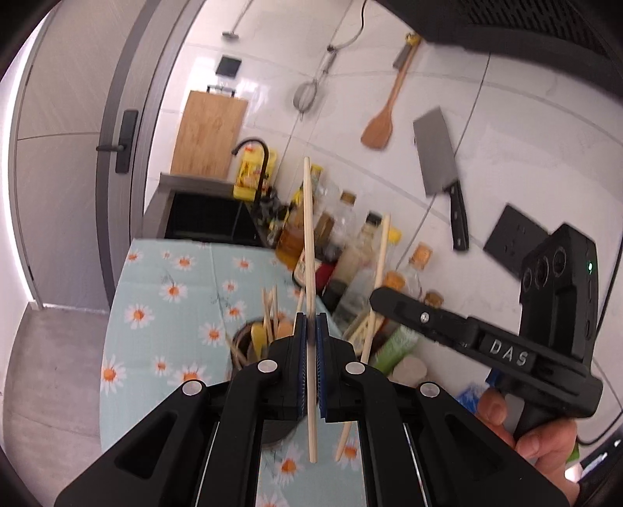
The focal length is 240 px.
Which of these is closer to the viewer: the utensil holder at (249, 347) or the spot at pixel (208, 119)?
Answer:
the utensil holder at (249, 347)
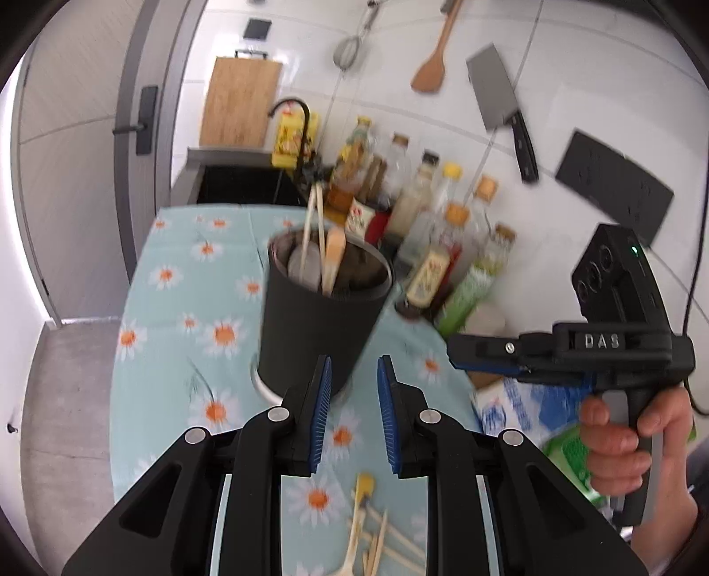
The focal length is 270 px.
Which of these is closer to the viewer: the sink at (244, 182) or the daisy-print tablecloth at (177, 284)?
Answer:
the daisy-print tablecloth
